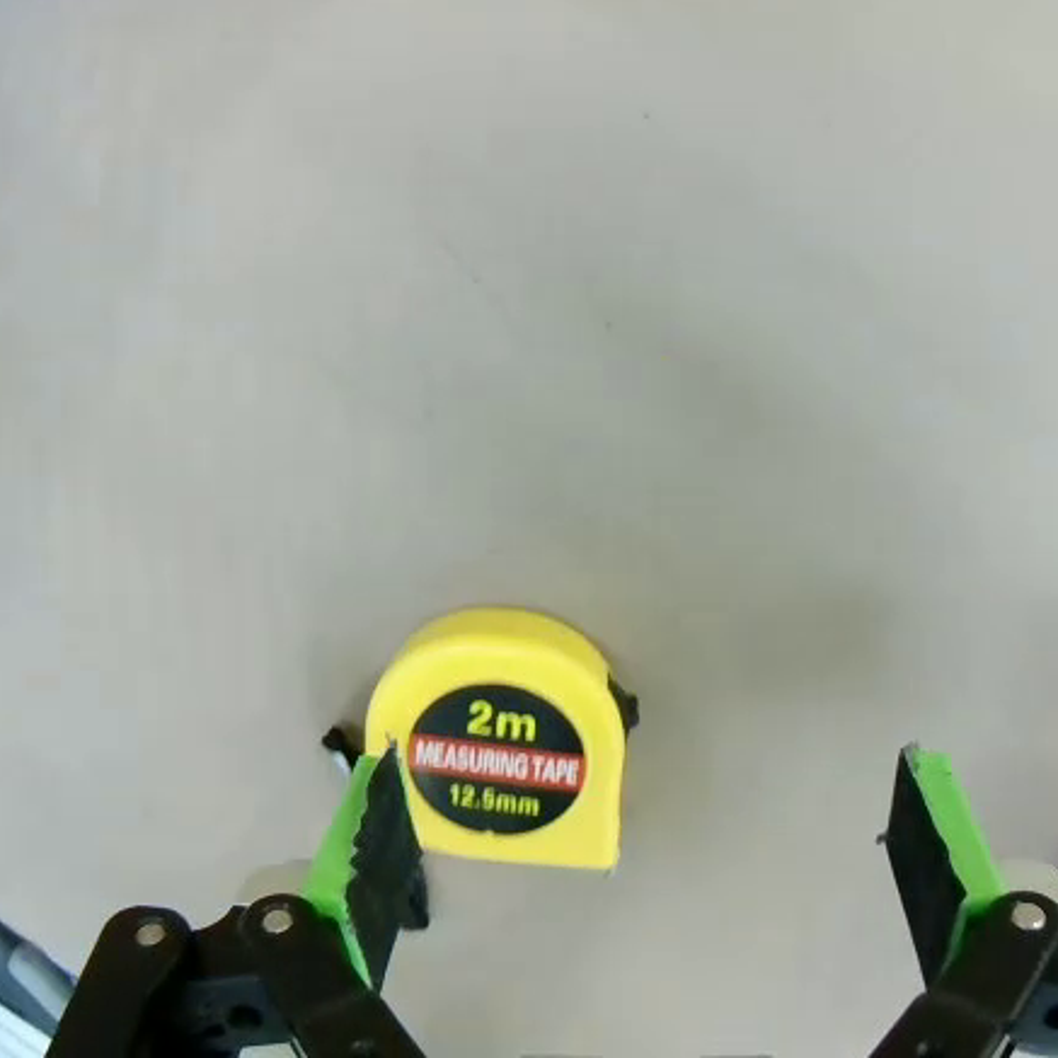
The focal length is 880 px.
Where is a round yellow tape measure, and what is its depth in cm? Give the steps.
Location: (504, 713)
Opposite edges: (369, 719), (624, 748)
Size in pixels = √((624 - 369)² + (748 - 719)²) = 257 px
Actual size ≈ 5.6 cm
Distance = focal length · actual size / size in pixels = 880 · 5.6 / 257 = 19.2 cm
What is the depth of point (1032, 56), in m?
0.173
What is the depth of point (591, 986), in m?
0.227
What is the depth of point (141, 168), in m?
0.171
